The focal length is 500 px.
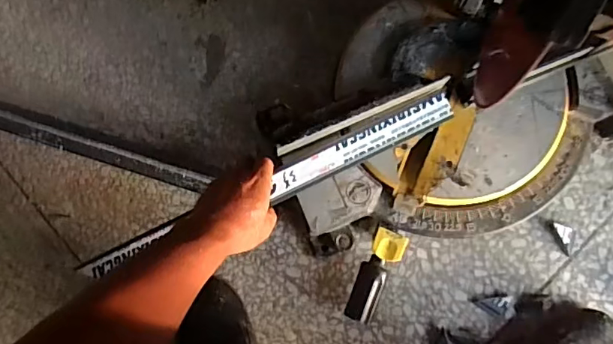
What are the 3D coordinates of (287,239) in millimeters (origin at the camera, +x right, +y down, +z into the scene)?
(-28, 91, 684)

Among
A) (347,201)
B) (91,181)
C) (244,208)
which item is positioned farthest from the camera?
(91,181)

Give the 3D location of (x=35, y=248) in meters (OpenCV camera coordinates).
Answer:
(-0.372, 0.105, 0.661)

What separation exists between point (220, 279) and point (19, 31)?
45.7cm

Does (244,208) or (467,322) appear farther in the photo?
(467,322)

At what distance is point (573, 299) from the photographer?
667mm

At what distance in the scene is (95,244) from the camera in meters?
0.668

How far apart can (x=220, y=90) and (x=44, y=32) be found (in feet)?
0.899

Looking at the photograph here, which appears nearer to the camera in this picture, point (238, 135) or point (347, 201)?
point (347, 201)

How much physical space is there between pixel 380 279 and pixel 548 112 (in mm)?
284

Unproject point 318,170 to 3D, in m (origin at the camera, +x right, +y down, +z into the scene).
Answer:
(0.012, -0.002, 0.603)

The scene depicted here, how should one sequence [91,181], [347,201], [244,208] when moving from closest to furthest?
1. [244,208]
2. [347,201]
3. [91,181]

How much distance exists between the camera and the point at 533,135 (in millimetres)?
618

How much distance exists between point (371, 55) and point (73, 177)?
1.432 ft

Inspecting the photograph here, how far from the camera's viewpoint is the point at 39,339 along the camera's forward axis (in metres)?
0.333

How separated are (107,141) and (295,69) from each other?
0.283 metres

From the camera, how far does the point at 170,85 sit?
0.695m

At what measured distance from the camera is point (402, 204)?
2.058 feet

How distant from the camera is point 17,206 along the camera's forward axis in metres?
0.662

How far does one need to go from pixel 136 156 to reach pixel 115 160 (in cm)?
3.2

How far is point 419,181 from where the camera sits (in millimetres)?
621

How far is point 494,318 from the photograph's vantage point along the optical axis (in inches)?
26.16

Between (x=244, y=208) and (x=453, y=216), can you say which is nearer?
(x=244, y=208)
